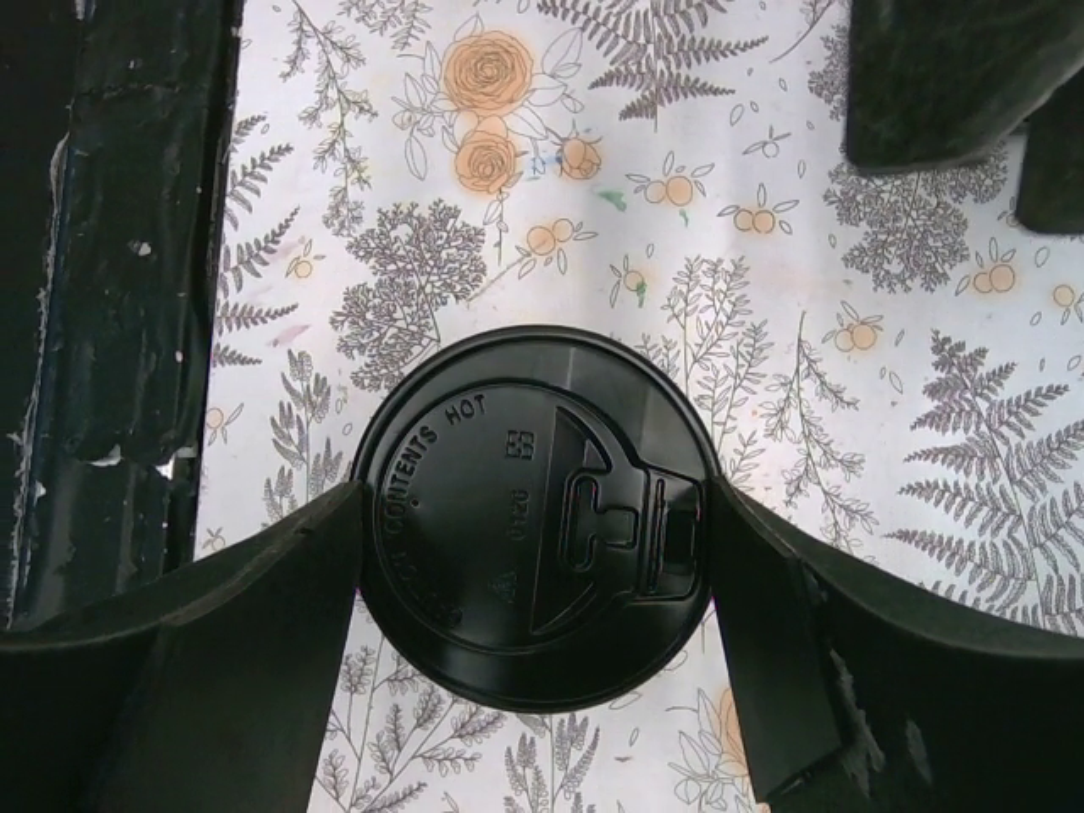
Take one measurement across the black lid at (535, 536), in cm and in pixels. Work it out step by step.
Actual span ≈ 8.6 cm
Opposite edges: (535, 329), (535, 712)
Span in the image = 712 − 329 = 383 px
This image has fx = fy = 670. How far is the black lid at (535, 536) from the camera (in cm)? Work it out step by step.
Depth = focal length × actual span / span in the image = 670 × 8.6 / 383 = 15.0 cm
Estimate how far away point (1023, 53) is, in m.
0.06
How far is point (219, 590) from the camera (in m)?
0.09
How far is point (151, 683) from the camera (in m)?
0.07
